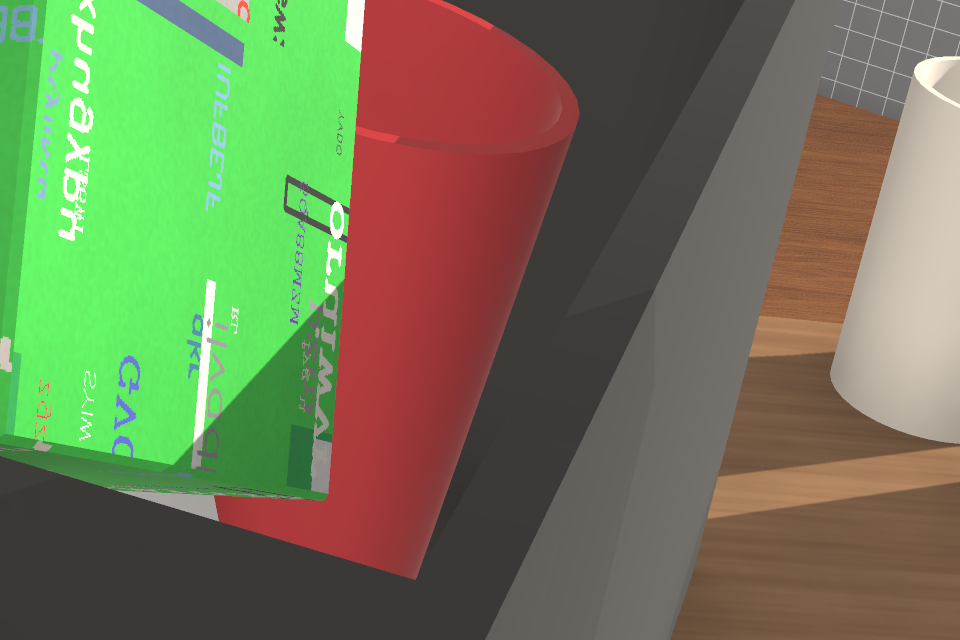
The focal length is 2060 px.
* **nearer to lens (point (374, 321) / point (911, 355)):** point (374, 321)
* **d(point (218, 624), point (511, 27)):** 38.4 cm
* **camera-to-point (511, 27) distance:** 52.9 cm
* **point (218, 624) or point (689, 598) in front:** point (218, 624)
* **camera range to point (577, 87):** 53.1 cm
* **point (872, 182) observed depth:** 282.4 cm
